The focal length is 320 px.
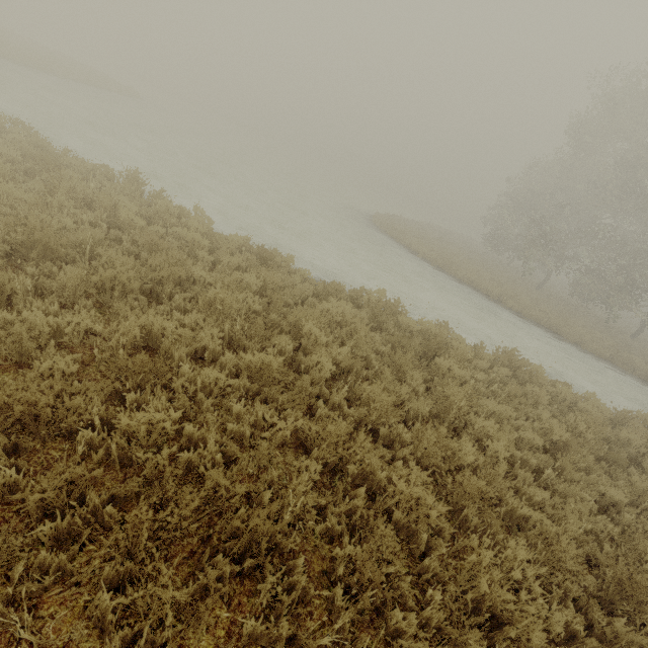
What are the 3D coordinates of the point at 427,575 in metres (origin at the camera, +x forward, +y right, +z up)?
(3.38, 1.08, -2.63)

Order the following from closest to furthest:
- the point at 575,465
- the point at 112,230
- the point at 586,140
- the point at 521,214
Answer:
the point at 575,465 → the point at 112,230 → the point at 586,140 → the point at 521,214

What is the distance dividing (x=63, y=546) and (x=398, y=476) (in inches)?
136

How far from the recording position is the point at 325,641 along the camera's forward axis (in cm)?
249

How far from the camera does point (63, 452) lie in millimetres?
3172

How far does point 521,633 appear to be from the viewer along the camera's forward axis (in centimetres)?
307

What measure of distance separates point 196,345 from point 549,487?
21.0 feet

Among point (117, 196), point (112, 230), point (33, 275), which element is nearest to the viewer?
point (33, 275)

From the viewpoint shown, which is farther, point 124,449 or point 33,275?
point 33,275

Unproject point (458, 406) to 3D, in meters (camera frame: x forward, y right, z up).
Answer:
(6.05, 2.51, -1.54)

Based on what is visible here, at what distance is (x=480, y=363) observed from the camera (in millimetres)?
8227

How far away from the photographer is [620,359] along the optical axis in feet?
55.4

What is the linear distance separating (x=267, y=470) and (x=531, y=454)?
4854 millimetres

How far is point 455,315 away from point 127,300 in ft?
39.2

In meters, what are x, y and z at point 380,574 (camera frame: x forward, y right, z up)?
(2.98, 0.52, -2.31)

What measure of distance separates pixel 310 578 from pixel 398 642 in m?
0.90

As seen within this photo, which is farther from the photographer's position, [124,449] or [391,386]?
[391,386]

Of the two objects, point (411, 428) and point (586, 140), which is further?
point (586, 140)

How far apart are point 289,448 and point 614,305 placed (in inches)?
1093

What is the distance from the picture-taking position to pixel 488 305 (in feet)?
56.0

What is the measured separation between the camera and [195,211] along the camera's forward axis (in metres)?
9.72

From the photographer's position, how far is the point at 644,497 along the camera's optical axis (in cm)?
600

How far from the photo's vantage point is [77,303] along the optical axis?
4812 mm
